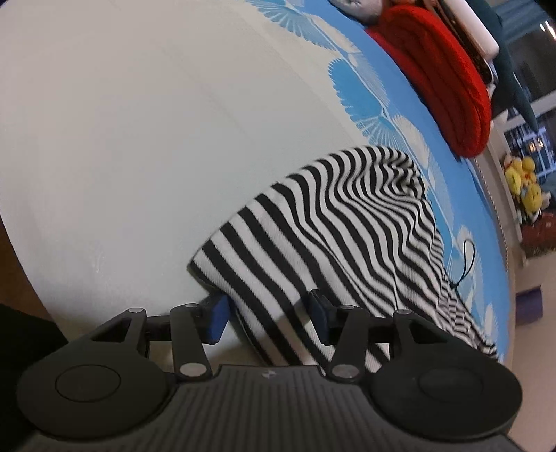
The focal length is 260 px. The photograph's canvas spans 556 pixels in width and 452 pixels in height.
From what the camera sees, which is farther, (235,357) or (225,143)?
(225,143)

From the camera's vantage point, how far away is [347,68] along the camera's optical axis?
406mm

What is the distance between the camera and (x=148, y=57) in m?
0.185

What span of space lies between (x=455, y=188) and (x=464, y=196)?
0.107 metres

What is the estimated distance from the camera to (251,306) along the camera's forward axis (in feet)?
0.506

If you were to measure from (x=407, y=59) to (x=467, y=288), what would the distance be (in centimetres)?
71.3

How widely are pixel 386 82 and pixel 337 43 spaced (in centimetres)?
17.2

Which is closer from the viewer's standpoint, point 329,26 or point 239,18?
point 239,18

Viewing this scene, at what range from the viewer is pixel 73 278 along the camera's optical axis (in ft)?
0.393

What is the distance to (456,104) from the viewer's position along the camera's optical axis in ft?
1.974

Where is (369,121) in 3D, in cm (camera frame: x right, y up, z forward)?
(16.0, 17.9, 37.5)

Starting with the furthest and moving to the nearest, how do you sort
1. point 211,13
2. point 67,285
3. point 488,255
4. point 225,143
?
point 488,255 → point 211,13 → point 225,143 → point 67,285

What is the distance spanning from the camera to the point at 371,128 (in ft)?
1.222

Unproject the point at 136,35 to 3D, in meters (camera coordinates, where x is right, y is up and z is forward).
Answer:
(-0.141, 0.203, 0.182)

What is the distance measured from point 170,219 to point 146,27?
22.6 centimetres

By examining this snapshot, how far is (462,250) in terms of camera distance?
49.2 cm

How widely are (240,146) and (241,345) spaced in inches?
6.27

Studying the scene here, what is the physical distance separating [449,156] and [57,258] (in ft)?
2.995

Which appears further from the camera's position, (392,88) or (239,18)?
(392,88)

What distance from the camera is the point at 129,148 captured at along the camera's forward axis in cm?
16.0

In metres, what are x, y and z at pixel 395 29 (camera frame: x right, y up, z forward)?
(0.398, 0.651, 0.568)

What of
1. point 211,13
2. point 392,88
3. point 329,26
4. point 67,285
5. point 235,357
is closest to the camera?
point 67,285

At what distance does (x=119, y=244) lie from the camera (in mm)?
142
